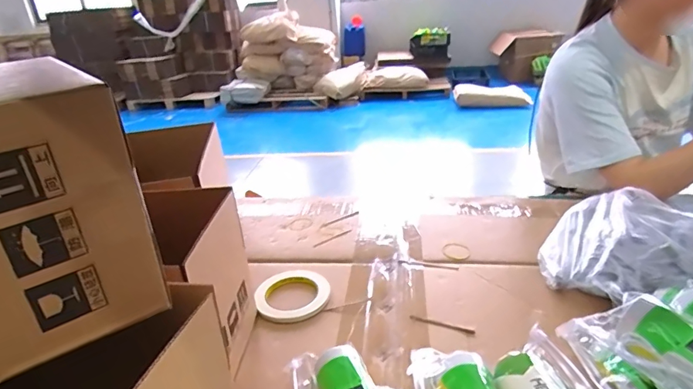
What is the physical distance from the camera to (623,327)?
417 millimetres

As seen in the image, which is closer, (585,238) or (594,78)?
(585,238)

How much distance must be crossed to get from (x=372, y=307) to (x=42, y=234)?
0.448m

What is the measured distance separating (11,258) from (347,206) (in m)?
0.695

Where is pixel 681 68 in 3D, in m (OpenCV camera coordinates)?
(0.703, -0.264, 0.947)

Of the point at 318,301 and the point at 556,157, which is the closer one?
the point at 318,301

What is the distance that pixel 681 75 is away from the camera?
951 millimetres

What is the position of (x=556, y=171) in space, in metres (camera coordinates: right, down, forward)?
(0.492, -0.053, 1.059)

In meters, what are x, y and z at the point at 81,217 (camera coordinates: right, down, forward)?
(-0.170, 0.015, 0.290)

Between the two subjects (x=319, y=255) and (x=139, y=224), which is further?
(x=319, y=255)

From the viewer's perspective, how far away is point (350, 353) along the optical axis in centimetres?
49.3

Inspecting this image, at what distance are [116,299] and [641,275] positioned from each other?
0.610 metres

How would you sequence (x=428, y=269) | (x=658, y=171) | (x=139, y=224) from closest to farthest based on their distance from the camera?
(x=139, y=224) < (x=428, y=269) < (x=658, y=171)

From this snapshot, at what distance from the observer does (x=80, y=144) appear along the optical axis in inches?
10.79

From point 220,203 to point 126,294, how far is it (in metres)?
0.209

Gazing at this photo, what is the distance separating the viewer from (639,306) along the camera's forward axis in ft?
1.361

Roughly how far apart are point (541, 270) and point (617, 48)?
556 mm

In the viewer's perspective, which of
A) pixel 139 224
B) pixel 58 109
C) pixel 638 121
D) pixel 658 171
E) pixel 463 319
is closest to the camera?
pixel 58 109

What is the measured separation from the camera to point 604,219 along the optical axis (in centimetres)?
67.5

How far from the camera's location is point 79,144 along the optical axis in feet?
0.899

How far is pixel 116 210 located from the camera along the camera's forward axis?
29.8cm

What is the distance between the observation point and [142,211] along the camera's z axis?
1.009 ft

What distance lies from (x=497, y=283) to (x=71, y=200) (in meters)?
0.579
